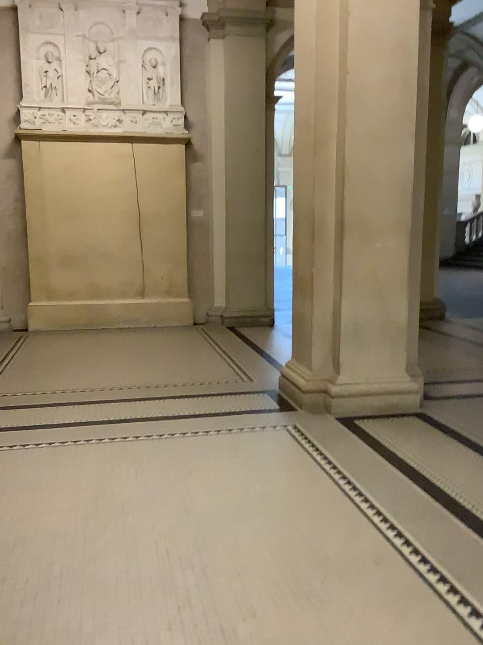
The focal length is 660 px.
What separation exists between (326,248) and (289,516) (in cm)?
216

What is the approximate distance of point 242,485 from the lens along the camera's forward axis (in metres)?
3.62

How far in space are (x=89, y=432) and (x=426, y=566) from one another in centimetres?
258

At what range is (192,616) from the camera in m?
2.40

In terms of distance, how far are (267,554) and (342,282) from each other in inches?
100

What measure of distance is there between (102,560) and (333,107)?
3.39 metres

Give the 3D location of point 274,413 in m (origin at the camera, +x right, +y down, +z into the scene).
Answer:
(0.24, 0.68, 4.96)

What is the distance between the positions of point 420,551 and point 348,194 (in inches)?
109

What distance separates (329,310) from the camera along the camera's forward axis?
4.88 m

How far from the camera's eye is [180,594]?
8.33ft

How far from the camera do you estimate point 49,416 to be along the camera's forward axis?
15.7 feet

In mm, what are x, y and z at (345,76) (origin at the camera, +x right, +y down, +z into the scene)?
(738, -1740, 4722)

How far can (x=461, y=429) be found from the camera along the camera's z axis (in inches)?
180

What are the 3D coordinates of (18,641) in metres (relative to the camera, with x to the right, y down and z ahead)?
(-0.76, 1.09, 2.26)

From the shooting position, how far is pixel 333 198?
4768 mm

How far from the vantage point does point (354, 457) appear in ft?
13.3

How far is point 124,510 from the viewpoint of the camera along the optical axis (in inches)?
130
